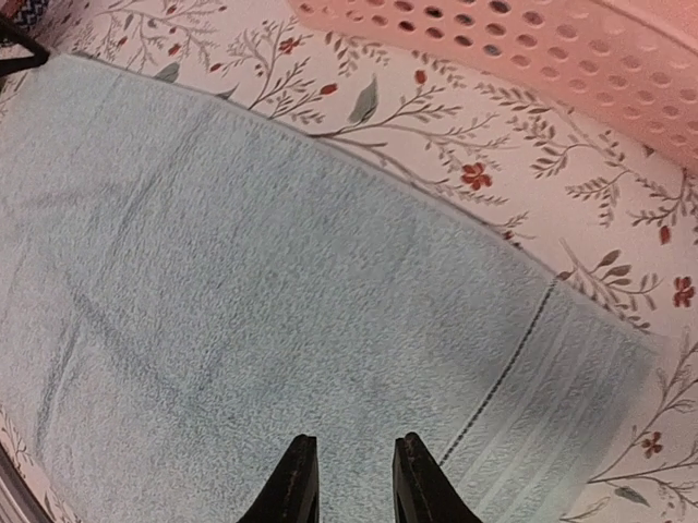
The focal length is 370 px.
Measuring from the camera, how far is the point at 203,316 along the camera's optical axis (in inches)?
7.16

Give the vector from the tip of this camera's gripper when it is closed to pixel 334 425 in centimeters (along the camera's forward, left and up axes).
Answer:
(6.7, 0.9, -2.5)

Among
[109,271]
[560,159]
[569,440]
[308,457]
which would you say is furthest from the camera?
[109,271]

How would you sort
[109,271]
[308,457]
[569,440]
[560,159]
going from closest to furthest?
1. [308,457]
2. [569,440]
3. [560,159]
4. [109,271]

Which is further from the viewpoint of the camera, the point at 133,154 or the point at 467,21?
the point at 133,154

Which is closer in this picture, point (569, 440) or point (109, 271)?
point (569, 440)

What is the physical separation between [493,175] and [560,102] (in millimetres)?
61

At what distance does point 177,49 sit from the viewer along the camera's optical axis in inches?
8.71

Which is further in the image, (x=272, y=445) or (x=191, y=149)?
(x=191, y=149)

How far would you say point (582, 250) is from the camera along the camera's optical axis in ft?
0.497

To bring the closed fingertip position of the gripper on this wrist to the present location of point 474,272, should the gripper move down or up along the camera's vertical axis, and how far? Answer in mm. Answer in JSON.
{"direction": "up", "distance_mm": 46}

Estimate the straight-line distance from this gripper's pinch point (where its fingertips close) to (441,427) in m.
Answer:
0.074

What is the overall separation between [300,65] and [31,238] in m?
0.252

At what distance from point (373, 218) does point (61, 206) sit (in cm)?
23.5

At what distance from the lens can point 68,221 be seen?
0.708 feet

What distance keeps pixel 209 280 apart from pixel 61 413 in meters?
0.166

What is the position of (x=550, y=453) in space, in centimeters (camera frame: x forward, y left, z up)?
(13.9, -9.2, -9.0)

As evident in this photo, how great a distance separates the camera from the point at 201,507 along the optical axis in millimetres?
165

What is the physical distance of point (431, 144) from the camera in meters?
0.174

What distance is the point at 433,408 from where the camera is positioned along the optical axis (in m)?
0.154

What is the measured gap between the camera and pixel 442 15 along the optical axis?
0.144 m

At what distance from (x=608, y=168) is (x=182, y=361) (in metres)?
0.244

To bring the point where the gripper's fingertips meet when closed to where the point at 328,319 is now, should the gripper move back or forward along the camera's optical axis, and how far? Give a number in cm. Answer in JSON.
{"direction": "forward", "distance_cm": 7.6}

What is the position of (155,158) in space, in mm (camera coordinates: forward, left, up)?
(206, 123, 63)

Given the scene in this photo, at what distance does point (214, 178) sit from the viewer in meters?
0.194

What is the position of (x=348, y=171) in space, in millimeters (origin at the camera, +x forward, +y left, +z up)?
(179, 1, 43)

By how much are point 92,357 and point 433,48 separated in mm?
273
